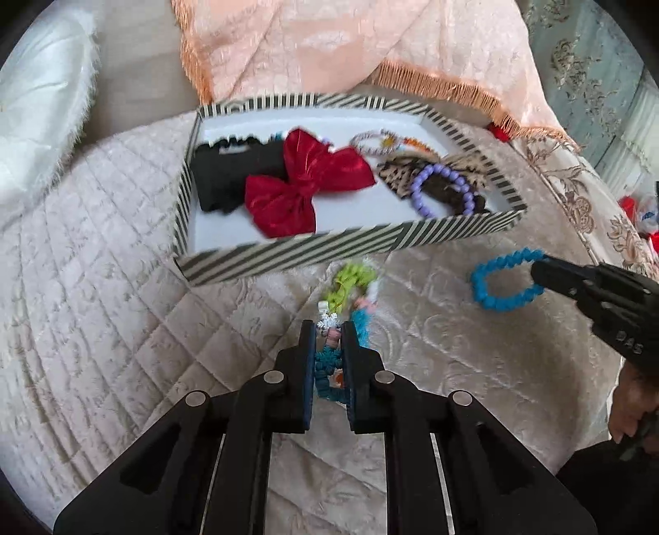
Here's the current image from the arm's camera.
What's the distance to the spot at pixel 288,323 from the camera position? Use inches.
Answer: 5.9in
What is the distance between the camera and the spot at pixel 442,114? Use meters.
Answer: 0.412m
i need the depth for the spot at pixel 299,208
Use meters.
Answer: 0.181m
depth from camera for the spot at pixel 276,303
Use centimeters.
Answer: 15.7cm
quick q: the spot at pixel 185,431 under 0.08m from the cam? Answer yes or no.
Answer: yes
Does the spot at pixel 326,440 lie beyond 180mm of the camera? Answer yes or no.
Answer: no
